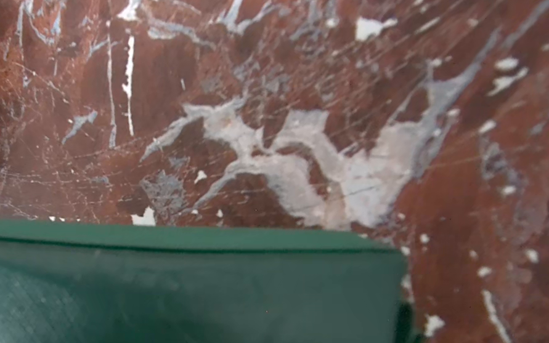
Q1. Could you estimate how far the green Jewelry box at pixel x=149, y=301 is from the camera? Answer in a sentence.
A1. Seen from the camera, the green Jewelry box at pixel x=149, y=301 lies at a depth of 6.8cm.

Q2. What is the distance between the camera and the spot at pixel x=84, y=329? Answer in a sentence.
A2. Looking through the camera, the spot at pixel x=84, y=329 is about 6.5cm away.

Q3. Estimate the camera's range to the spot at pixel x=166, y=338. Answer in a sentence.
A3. The range from the camera to the spot at pixel x=166, y=338 is 6.9cm.

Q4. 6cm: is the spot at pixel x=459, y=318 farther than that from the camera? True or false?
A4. True

